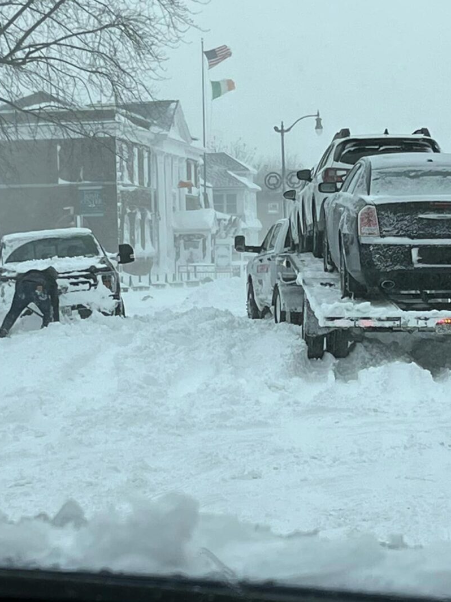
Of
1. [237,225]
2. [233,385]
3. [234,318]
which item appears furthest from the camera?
[237,225]

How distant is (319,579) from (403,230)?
8173 mm

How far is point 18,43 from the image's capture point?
88.4 ft

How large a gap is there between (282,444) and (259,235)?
57.4 ft

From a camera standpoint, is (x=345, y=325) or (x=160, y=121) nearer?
(x=345, y=325)

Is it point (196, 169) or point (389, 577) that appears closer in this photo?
point (389, 577)

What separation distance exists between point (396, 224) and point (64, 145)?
774 inches

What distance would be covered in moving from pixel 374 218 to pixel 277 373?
1812 mm

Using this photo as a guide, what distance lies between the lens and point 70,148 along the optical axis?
93.5ft

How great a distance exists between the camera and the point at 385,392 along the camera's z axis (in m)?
8.95

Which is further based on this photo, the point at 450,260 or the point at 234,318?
the point at 234,318

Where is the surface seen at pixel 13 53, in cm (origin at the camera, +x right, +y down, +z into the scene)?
(-563, -656, 2687)

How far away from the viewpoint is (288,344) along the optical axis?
1151 cm

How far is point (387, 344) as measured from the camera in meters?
11.9

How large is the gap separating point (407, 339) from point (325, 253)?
1457mm

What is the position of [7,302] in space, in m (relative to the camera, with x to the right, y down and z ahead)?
(-3.46, 0.03, 16.27)

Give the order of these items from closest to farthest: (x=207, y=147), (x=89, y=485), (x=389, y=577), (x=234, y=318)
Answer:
1. (x=389, y=577)
2. (x=89, y=485)
3. (x=234, y=318)
4. (x=207, y=147)

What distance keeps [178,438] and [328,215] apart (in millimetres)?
5452

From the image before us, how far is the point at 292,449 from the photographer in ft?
21.8

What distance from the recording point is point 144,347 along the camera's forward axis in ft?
39.8

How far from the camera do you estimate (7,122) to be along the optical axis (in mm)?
27314

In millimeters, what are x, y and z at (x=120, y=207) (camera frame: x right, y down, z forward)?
(-2951, -2618, 28742)

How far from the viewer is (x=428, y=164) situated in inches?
425
